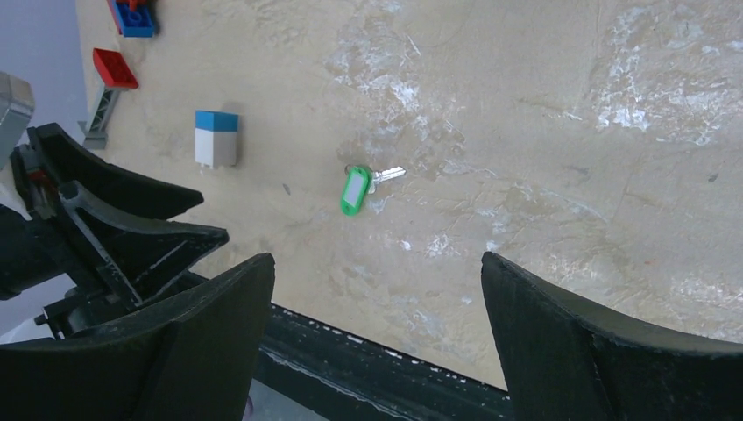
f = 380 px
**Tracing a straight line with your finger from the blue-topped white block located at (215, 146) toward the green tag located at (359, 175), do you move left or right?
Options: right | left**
right

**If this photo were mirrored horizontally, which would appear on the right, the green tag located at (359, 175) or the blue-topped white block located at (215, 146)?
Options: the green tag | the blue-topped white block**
the blue-topped white block

